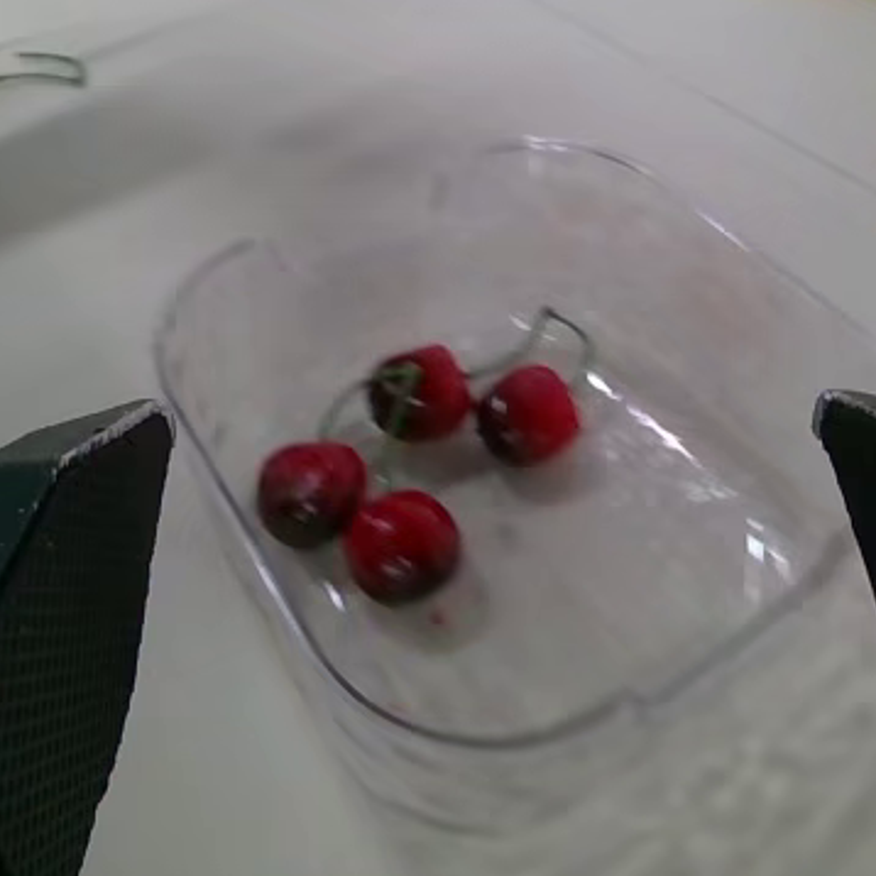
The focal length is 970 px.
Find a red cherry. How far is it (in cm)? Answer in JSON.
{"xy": [402, 539], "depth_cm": 24.7}
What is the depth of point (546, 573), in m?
0.263
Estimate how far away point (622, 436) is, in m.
0.292
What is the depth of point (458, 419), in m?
0.286
